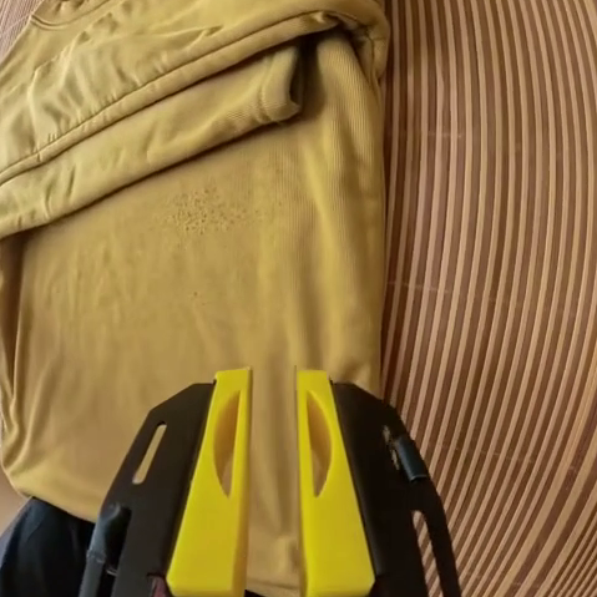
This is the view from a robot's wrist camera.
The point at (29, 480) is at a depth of 38 centimeters.
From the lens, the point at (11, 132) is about 33 centimeters away.
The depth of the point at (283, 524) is 23 centimeters.
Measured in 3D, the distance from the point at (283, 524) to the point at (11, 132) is 53 centimeters.
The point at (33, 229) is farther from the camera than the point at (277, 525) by 12 centimeters.
